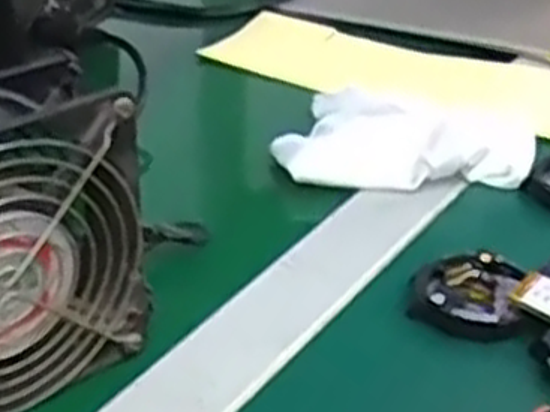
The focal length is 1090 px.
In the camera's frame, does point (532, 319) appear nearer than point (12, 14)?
Yes

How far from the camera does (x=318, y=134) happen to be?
0.58 m

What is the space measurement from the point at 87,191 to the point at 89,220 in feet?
0.04

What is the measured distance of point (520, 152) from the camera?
57.6 centimetres

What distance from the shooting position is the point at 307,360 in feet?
1.44

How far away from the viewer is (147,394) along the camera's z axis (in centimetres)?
41.3

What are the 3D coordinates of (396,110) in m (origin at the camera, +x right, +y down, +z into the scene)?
(0.063, -0.050, 0.576)

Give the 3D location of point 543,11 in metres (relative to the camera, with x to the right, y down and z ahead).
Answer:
(0.199, -0.145, 0.825)

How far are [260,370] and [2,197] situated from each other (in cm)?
12.4

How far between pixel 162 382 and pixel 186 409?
0.056ft

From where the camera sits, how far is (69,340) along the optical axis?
416mm

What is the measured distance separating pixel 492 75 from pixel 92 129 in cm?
37.9

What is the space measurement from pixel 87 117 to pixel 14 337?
8.6 centimetres

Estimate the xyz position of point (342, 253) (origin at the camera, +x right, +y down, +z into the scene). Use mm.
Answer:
(31, 22, 502)

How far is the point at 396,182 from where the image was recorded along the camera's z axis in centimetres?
54.8

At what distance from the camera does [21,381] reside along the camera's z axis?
0.41m

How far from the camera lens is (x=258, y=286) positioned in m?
0.48

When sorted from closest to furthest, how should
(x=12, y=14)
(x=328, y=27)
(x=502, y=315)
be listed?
(x=502, y=315) → (x=12, y=14) → (x=328, y=27)

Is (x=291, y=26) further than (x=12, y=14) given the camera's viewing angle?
Yes

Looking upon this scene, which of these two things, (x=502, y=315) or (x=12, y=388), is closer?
(x=12, y=388)

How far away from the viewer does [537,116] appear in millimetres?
692

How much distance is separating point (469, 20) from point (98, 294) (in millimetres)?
518

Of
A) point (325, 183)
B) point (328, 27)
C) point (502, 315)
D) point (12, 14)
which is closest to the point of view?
point (502, 315)
